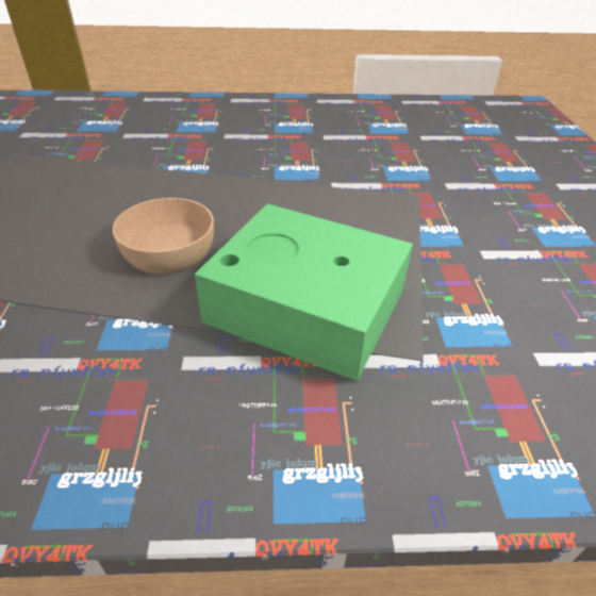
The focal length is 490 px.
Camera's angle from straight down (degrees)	49
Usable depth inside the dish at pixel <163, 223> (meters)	0.03
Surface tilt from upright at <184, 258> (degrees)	8
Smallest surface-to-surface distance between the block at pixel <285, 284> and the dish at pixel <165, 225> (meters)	0.04
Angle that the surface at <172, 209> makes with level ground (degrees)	83
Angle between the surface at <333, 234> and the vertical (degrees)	90
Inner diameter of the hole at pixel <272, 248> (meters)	0.05
